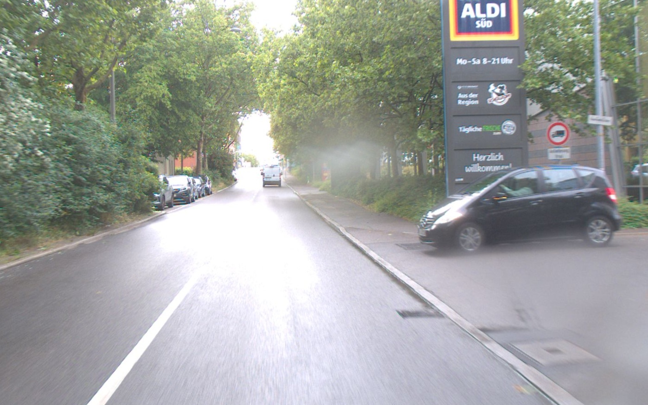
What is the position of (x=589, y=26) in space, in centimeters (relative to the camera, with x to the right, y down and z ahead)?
(792, -502, 2265)

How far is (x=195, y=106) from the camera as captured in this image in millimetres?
62078

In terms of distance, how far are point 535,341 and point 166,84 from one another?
175ft

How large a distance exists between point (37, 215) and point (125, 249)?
238cm

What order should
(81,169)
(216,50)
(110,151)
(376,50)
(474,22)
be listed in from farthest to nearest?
(216,50) → (376,50) → (474,22) → (110,151) → (81,169)

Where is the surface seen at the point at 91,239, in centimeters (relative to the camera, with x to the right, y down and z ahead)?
(-576, 86, 1830)

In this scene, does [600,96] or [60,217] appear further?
[600,96]

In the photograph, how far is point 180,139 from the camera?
205 ft

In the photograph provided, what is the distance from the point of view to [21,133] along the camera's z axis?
1458cm

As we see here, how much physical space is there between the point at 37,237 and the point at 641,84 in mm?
17055

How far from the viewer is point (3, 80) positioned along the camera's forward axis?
39.1ft

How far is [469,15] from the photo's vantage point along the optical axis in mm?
21411

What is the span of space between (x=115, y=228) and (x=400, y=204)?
1031 centimetres

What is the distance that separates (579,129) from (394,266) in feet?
36.9

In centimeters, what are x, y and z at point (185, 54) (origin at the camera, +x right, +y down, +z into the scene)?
(-1123, -1142, 6010)

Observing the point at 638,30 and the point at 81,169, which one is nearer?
the point at 81,169

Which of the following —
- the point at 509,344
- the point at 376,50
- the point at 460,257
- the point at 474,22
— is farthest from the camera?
the point at 376,50

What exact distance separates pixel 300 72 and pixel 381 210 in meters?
8.96

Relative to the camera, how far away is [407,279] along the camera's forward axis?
1156 cm

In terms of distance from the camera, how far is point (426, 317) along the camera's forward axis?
856 centimetres

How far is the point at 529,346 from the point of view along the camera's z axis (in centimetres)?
692

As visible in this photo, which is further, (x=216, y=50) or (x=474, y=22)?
(x=216, y=50)

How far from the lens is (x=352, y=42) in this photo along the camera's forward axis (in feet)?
84.6
